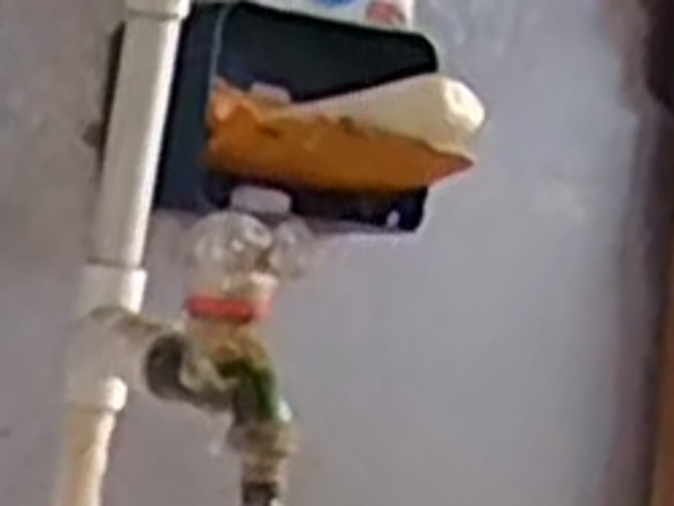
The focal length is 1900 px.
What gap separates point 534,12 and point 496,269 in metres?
0.134

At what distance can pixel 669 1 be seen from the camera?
3.428 ft

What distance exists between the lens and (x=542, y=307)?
980 millimetres

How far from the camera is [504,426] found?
97.2 centimetres

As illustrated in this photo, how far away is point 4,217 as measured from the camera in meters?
0.811

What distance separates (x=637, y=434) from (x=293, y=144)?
12.62 inches

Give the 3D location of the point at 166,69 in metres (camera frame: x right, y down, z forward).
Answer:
(-0.067, -0.072, 0.740)

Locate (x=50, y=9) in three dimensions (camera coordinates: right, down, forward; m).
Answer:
(-0.125, -0.106, 0.819)

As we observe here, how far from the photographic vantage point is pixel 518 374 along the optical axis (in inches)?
38.22

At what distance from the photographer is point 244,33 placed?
2.777 ft

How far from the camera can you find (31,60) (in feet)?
2.688

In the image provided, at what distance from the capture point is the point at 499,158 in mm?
965

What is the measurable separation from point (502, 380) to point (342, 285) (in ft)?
0.348

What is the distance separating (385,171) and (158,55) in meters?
0.134

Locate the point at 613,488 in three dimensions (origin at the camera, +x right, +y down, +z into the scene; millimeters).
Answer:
(143, 122, 1000)

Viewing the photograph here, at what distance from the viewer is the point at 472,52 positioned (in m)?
0.958

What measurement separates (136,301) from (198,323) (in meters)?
0.104

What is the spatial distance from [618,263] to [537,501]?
0.136 m
